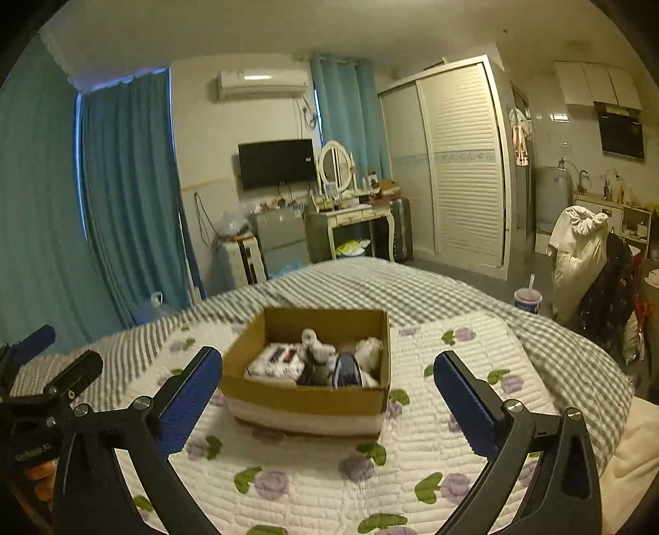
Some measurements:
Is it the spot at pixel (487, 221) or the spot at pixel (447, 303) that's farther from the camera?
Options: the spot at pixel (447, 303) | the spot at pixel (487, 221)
the spot at pixel (487, 221)
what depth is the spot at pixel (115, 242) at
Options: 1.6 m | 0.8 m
1.6 m
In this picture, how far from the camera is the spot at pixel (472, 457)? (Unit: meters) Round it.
0.2 m.
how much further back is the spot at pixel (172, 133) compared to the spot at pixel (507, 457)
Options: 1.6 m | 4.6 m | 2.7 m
1.6 m
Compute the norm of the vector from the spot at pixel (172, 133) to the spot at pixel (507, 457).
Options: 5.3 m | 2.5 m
2.5 m
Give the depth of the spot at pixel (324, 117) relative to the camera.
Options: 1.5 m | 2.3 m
2.3 m
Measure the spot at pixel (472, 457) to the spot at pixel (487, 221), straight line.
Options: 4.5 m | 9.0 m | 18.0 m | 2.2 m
2.2 m
